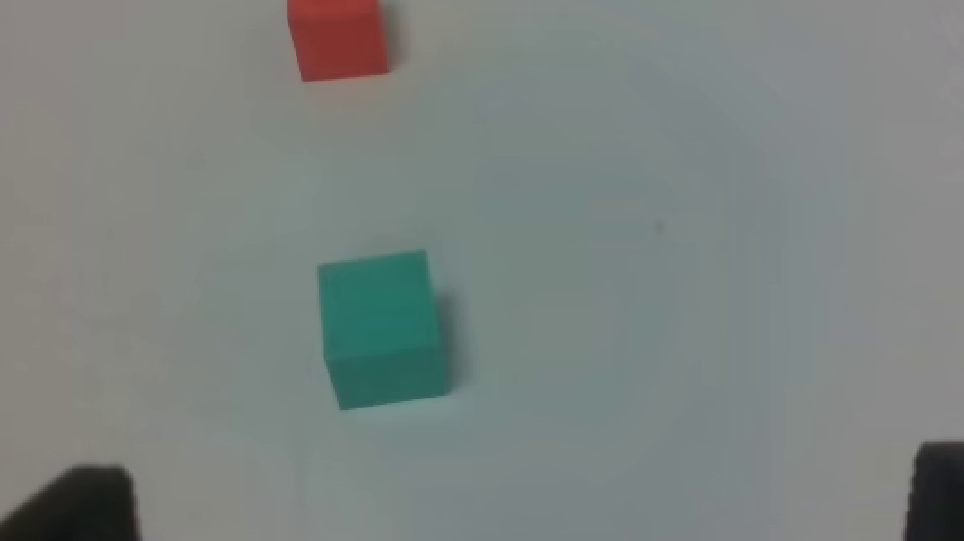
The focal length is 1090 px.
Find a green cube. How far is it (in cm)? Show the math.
Pixel: (384, 353)
Opposite edges: (370, 258), (390, 401)
Apparent size = sqrt((390 - 370)**2 + (401 - 258)**2) = 144 px
Real size ~ 5.3 cm
Distance from the camera = focal length * real size / apparent size = 1090 * 5.3 / 144 = 40.1 cm
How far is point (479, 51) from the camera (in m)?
0.53
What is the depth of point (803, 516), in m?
0.38
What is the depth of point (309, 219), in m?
0.46
